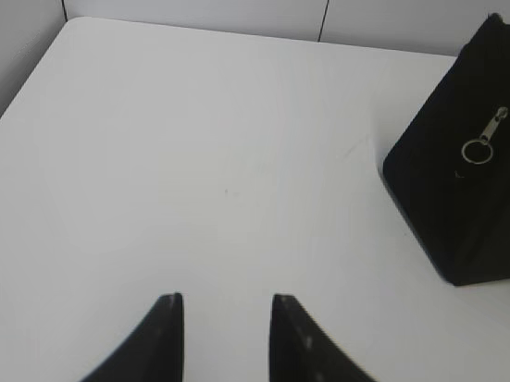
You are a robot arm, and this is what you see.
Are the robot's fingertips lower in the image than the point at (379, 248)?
yes
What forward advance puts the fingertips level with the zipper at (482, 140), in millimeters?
280
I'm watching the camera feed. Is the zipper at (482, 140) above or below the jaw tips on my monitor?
above
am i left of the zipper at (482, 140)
yes
